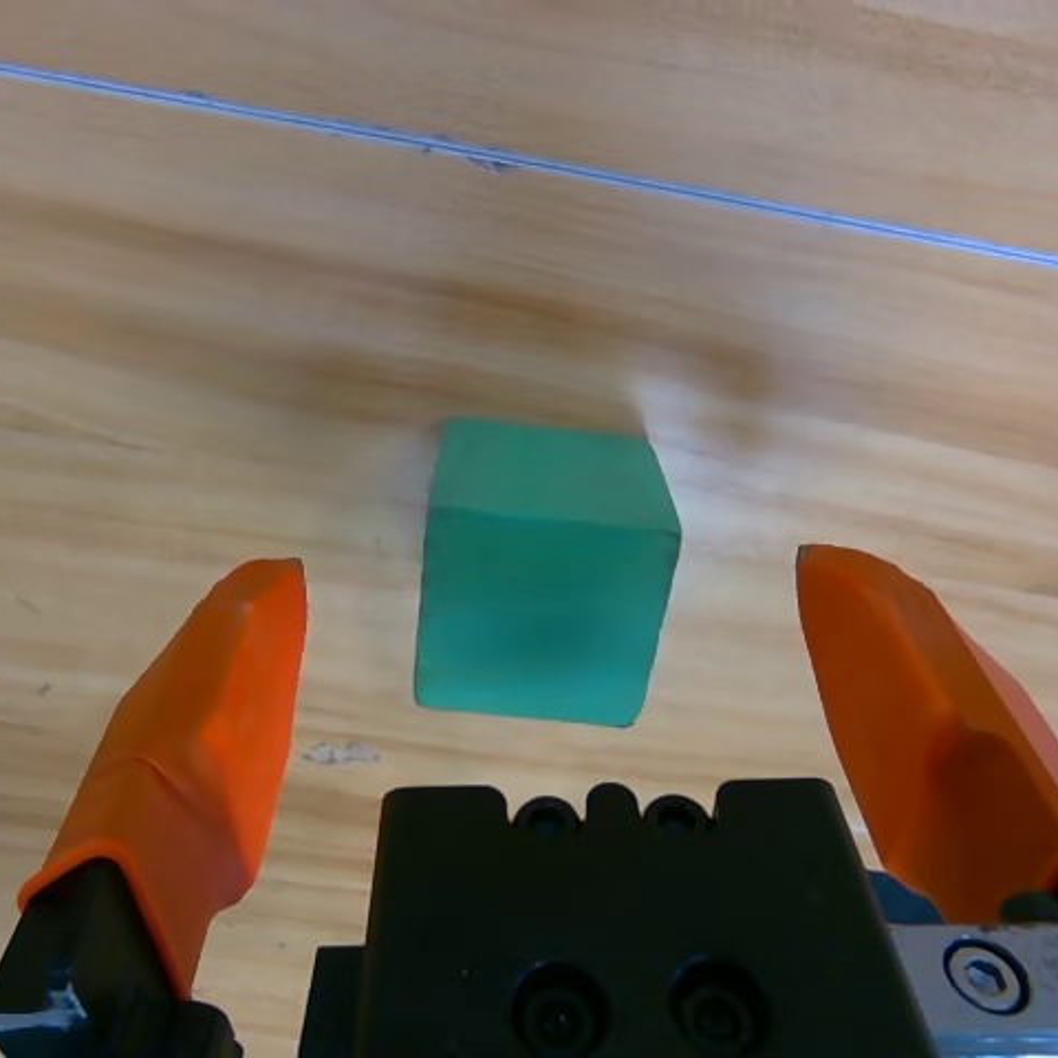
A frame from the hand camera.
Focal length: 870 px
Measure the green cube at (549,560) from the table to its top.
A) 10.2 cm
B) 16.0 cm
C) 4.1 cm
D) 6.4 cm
C)
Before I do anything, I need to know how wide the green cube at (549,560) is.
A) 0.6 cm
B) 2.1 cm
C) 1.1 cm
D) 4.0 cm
D)
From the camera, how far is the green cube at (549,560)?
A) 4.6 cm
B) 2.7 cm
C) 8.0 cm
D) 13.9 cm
D)
